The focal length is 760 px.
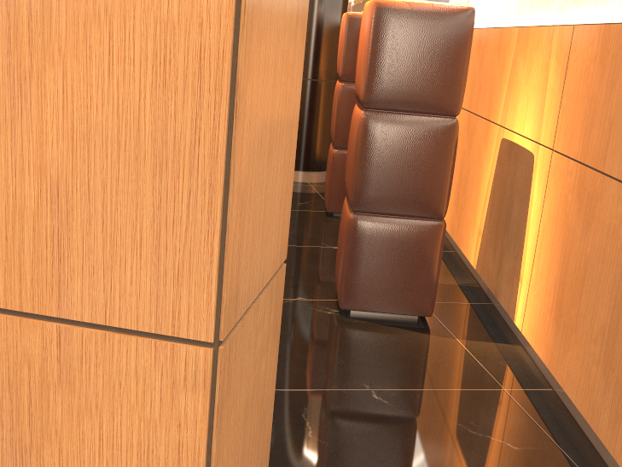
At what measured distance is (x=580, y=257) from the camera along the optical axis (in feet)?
9.29

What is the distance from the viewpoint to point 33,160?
0.92 metres

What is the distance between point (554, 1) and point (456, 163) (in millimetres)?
1770

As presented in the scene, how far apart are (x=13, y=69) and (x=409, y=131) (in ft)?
8.89

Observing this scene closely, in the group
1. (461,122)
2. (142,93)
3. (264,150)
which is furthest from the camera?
(461,122)

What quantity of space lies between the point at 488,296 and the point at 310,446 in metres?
2.01

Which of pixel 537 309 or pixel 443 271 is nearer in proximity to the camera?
pixel 537 309

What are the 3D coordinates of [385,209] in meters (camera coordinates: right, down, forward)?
(0.35, -0.11, 3.57)

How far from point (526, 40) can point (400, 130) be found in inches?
33.4

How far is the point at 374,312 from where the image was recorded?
3772mm

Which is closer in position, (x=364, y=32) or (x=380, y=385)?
(x=380, y=385)

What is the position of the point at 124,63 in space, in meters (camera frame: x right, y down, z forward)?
(-0.22, -0.20, 0.87)

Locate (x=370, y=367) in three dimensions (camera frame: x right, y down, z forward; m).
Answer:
(0.25, 0.56, 3.17)

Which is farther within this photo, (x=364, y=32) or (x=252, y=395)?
(x=364, y=32)

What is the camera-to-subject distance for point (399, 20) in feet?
11.0

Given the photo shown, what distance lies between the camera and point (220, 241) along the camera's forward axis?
0.91 m

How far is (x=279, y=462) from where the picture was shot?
240cm

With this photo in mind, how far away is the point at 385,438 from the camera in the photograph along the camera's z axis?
103 inches

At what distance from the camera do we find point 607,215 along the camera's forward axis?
2623 millimetres

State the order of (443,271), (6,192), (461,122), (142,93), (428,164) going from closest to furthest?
(142,93) → (6,192) → (428,164) → (443,271) → (461,122)

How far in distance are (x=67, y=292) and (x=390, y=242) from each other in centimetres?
273

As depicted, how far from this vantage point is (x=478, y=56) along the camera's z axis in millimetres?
4718

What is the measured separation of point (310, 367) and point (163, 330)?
2.22 m
